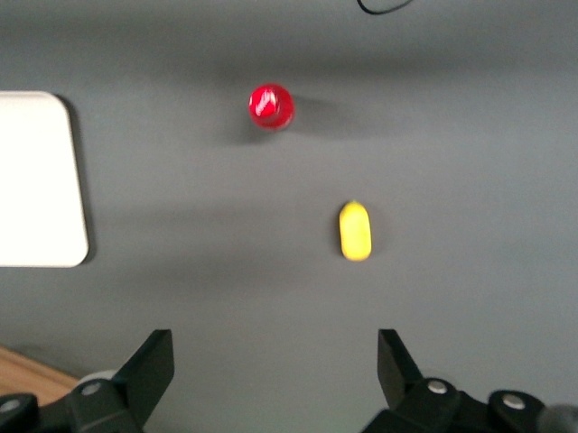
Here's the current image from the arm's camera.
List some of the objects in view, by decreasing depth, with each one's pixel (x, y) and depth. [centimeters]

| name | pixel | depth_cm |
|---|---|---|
| brown wooden board | [18, 373] | 57.4 |
| white rectangular tray | [42, 224] | 53.9 |
| yellow capsule-shaped object | [354, 218] | 48.5 |
| red round object | [271, 105] | 32.8 |

